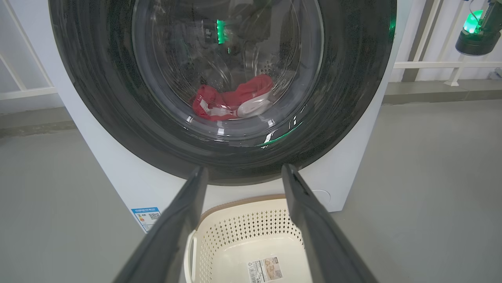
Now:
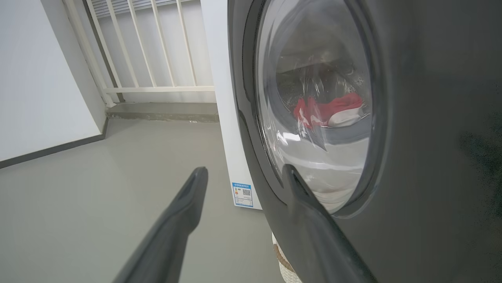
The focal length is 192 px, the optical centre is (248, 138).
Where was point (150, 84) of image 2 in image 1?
[15, 87]
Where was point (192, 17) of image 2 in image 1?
out of view
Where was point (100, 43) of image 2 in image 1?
out of view
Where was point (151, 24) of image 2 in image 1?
out of view
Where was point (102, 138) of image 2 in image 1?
out of view
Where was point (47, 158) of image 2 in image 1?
out of view
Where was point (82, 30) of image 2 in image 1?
out of view
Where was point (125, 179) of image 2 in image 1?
out of view
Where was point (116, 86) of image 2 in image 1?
out of view
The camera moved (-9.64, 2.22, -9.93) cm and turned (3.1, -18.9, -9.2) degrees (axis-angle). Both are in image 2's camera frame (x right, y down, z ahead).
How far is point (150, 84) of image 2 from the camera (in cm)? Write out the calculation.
In image 1: (15, 87)
Lens distortion: too large to triangulate
Depth ≈ 149.0 cm
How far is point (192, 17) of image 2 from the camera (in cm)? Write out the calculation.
In image 1: out of view, so can't triangulate
Depth ≈ 113.7 cm
